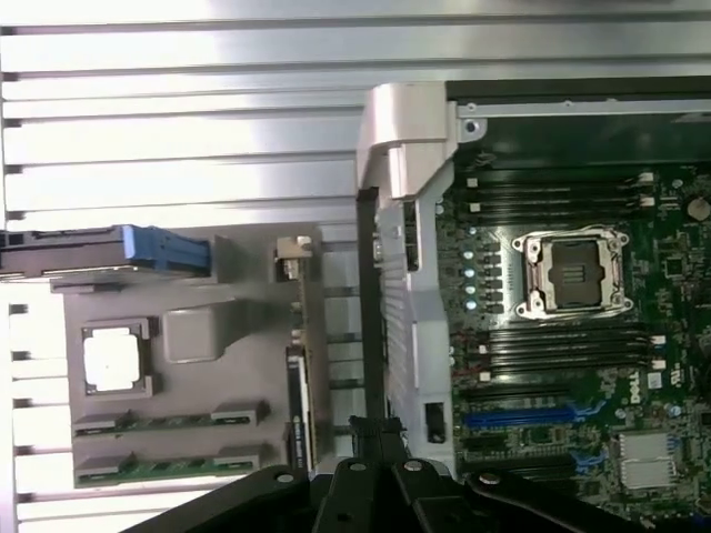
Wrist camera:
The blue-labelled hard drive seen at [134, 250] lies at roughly 21.1 cm from the camera.
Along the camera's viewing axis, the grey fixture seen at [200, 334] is 23.2 cm out.
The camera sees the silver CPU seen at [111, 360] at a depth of 34.9 cm.
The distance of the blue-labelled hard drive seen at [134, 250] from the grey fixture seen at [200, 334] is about 5.4 cm.
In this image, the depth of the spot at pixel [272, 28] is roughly 38.5 cm.
